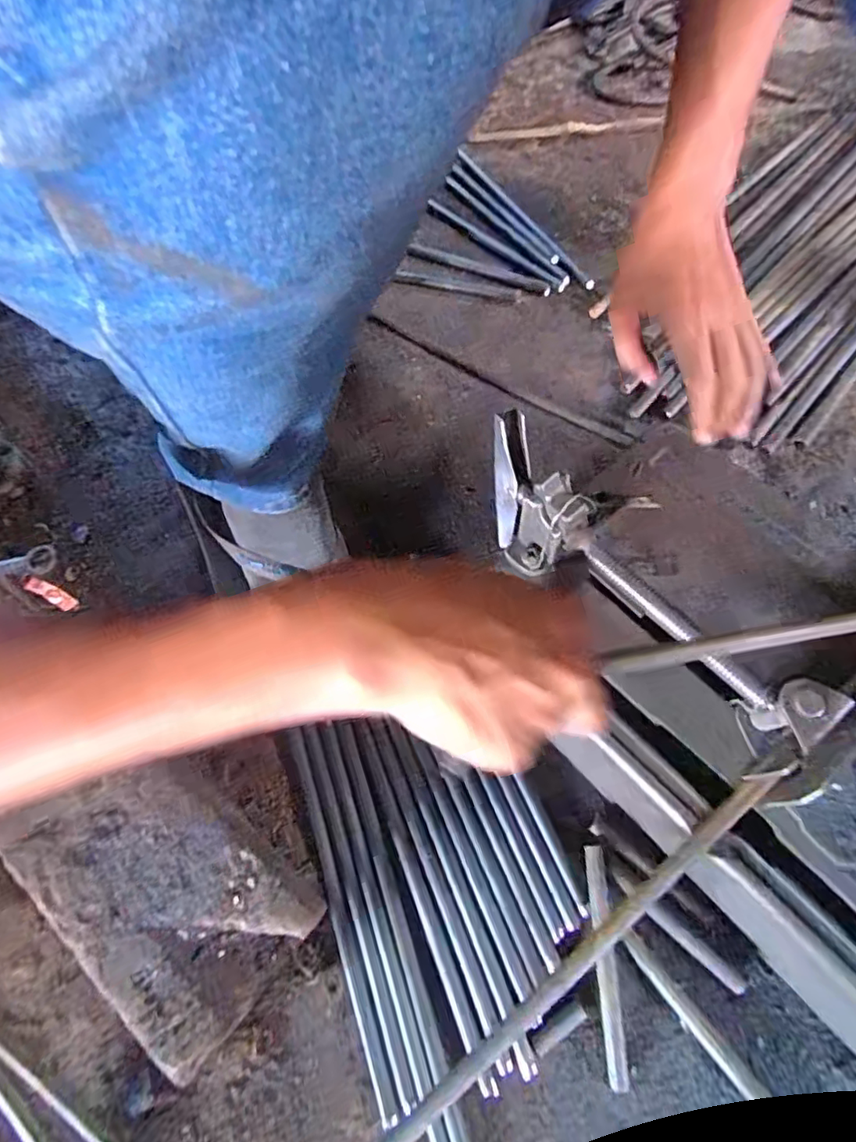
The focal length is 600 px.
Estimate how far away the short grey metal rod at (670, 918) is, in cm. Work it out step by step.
Edge pixels: (609, 866), (745, 992)
Actual size ≈ 12.6 cm
Apparent size = sqrt((745 - 609)^2 + (992 - 866)^2) = 185 px
Distance from the camera = focal length * actual size / apparent size = 600 * 12.6 / 185 = 40.9 cm
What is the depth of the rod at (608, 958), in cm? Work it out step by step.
Edge pixels: (593, 845), (620, 1094)
Actual size ≈ 16.7 cm
Apparent size = sqrt((620 - 593)^2 + (1094 - 845)^2) = 250 px
Distance from the camera = focal length * actual size / apparent size = 600 * 16.7 / 250 = 40.1 cm
